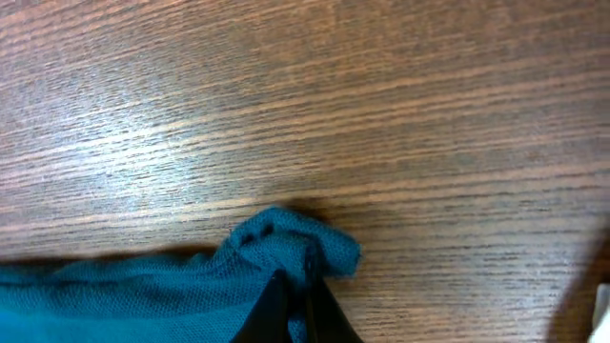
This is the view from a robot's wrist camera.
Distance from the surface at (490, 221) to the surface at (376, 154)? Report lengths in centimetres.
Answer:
3.7
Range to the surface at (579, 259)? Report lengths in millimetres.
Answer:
86
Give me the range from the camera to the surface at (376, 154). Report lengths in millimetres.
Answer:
90
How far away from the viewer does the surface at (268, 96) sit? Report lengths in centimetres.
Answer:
9.1
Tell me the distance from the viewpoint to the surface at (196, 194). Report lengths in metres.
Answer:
0.101
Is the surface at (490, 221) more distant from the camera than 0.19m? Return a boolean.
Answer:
False
